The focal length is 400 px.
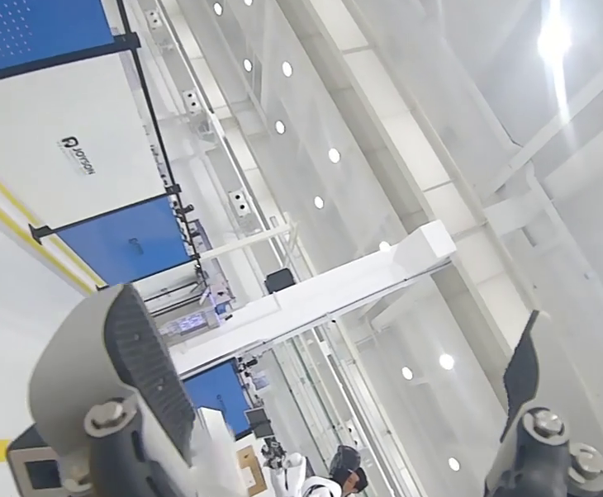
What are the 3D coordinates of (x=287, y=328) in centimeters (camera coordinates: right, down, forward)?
(-20.9, 119.8, 589.4)

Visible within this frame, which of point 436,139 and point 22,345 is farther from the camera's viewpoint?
point 436,139

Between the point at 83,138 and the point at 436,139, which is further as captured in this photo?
the point at 436,139

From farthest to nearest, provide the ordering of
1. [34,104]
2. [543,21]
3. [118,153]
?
1. [543,21]
2. [118,153]
3. [34,104]

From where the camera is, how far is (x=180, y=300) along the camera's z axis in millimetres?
5127

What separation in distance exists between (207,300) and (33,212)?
2913mm

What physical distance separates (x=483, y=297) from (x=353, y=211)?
2918 mm

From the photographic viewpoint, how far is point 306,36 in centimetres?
791.7

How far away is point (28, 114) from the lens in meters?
2.24

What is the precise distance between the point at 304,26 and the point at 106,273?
6337mm

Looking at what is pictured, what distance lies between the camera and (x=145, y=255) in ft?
12.66

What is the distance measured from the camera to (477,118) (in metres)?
6.03

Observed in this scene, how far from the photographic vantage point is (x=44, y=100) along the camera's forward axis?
2.21 meters

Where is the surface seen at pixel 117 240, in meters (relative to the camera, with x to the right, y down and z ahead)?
(-1.549, -0.061, 3.488)

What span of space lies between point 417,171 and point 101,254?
4.86 meters

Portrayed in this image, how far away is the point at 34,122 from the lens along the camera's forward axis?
7.532ft

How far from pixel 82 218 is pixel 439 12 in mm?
5717

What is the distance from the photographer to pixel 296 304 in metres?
6.00

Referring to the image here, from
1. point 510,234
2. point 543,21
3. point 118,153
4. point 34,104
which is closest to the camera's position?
point 34,104

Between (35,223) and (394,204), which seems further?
(394,204)

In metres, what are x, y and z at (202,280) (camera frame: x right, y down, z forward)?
(-1.206, 0.397, 4.972)

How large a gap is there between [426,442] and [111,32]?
796.9 centimetres

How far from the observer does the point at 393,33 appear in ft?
22.21
